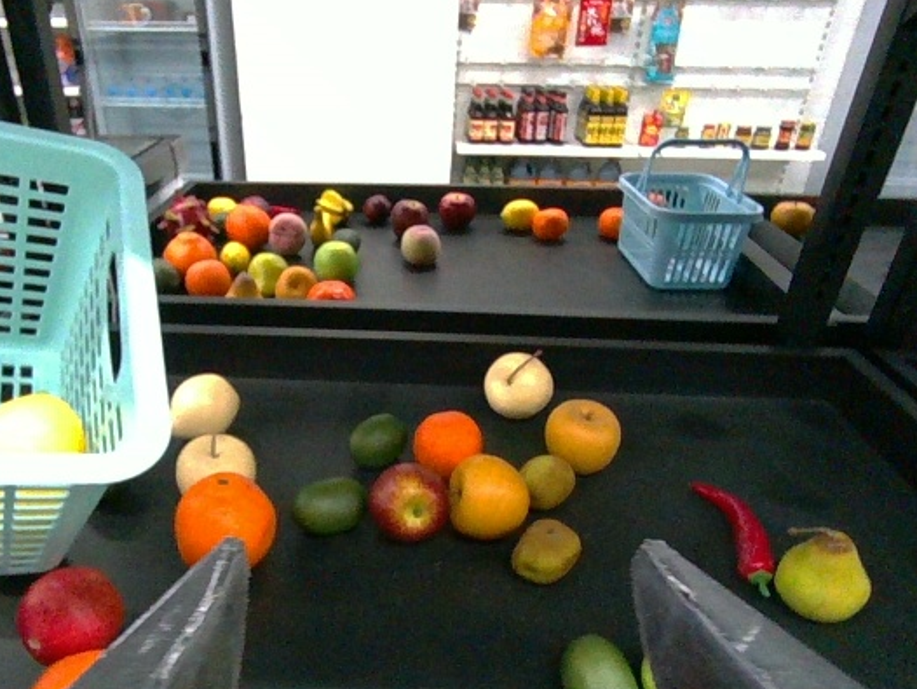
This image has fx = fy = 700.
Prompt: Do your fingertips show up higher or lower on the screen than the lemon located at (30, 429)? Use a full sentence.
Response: In the picture, the fingertips appear lower than the lemon located at (30, 429).

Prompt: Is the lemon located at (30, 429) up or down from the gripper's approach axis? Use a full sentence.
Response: For pointing at the lemon located at (30, 429), the required vertical shift in the end effector's frame is down.

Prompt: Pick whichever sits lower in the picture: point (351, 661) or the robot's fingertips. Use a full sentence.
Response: Point (351, 661) is lower in the picture.

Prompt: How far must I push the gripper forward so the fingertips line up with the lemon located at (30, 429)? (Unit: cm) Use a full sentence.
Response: Along the tool axis, the lemon located at (30, 429) sits beyond the tool tip by 29.3 cm.

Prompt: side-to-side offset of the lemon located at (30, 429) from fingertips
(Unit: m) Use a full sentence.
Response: I need to move sideways to line up with the lemon located at (30, 429), and the move is 0.228 m left.

